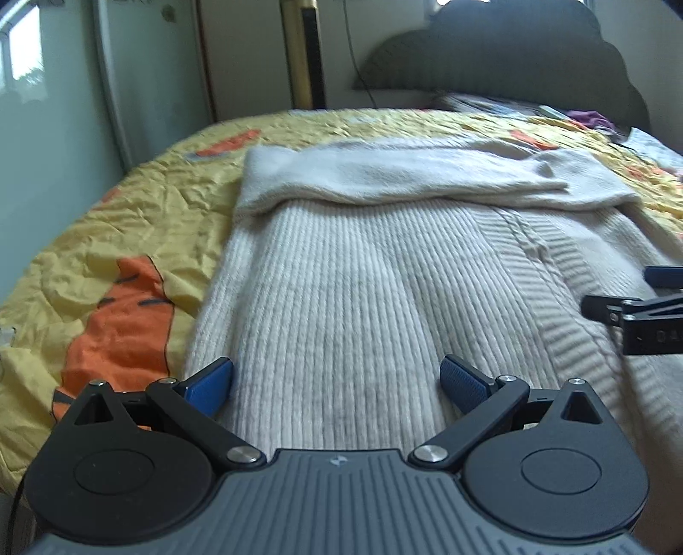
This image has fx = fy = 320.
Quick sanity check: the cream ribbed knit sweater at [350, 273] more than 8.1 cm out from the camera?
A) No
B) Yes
B
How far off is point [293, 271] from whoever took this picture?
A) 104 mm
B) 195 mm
B
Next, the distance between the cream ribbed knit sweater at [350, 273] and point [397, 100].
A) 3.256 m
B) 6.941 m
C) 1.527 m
C
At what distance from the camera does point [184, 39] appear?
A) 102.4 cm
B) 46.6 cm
A
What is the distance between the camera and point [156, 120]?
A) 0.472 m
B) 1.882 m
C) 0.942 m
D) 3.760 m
C
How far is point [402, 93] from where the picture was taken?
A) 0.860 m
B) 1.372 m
B
